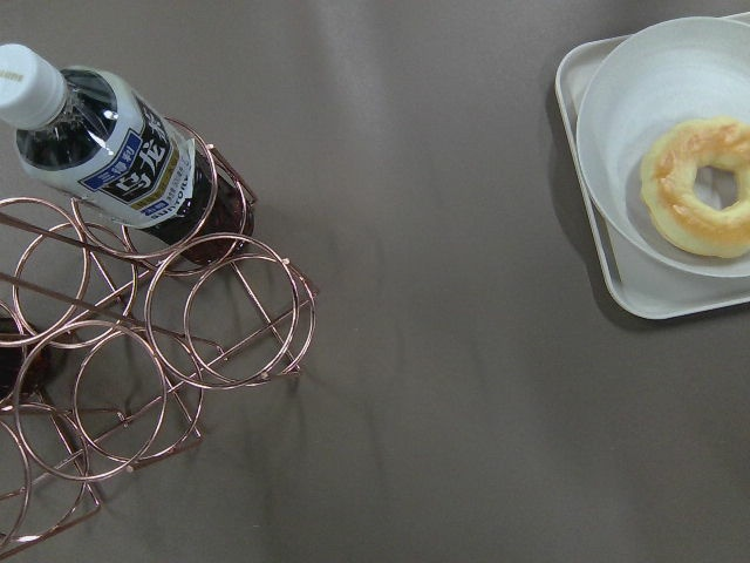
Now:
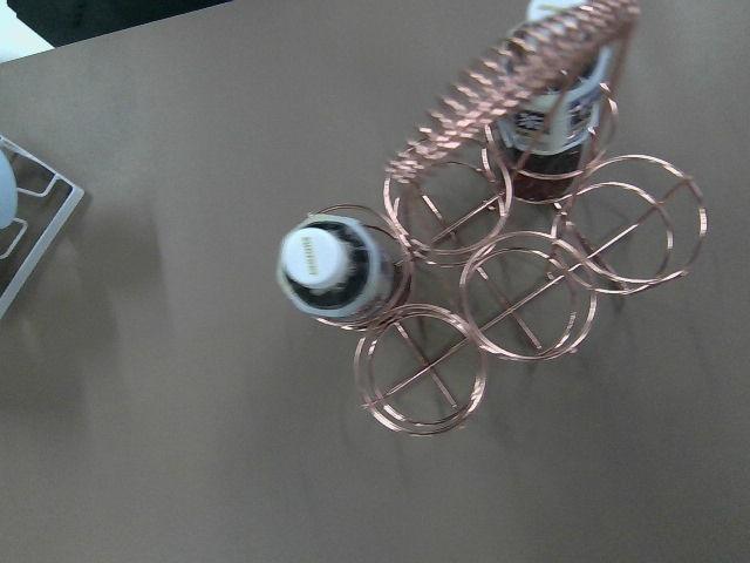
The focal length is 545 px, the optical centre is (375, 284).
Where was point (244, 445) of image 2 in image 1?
out of view
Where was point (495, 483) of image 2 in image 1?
out of view
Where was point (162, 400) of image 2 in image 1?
out of view
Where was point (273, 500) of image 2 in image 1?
out of view
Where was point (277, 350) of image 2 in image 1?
out of view
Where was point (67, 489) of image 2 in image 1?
out of view
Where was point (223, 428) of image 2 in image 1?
out of view
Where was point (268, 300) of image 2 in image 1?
out of view
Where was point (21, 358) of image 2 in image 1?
out of view
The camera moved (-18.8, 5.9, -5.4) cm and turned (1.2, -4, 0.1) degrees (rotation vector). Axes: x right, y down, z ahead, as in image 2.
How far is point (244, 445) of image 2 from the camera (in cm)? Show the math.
In image 1: out of view, so can't triangulate
Estimated depth ≈ 47.4 cm
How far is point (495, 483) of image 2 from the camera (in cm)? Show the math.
In image 1: out of view, so can't triangulate
Estimated depth ≈ 44.6 cm
